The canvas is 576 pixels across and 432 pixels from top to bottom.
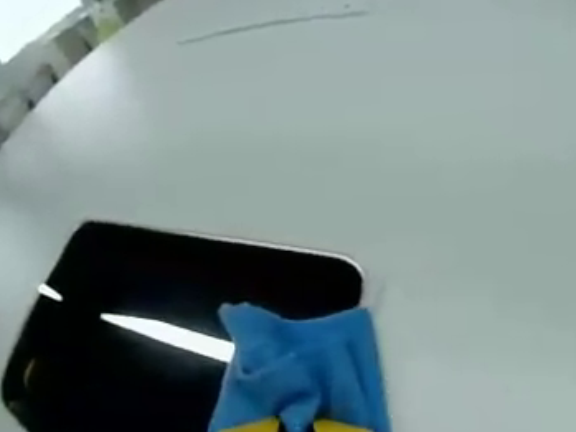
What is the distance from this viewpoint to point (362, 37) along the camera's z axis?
1.076ft

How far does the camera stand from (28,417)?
151mm

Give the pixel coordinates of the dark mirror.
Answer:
(129, 356)

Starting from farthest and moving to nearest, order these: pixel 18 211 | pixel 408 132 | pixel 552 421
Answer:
pixel 18 211
pixel 408 132
pixel 552 421

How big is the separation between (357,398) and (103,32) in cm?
427.7

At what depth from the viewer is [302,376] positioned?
0.107m

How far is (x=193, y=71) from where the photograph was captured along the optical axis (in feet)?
1.247

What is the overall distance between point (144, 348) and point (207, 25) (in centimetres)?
52.6

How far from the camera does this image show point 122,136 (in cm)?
33.2

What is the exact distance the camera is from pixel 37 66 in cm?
343.3

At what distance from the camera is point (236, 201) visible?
0.217 meters

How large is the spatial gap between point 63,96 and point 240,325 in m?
0.687

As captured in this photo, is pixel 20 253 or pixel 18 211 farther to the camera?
pixel 18 211

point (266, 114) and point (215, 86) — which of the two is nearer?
point (266, 114)

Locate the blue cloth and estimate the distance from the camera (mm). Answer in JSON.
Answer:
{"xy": [302, 366], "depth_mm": 109}

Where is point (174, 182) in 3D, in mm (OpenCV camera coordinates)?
(-84, -27, 250)

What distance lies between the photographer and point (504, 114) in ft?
0.686

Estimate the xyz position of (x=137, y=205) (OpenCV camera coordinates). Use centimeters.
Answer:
(-11.3, -1.1, 24.7)

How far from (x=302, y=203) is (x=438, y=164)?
8.6 centimetres
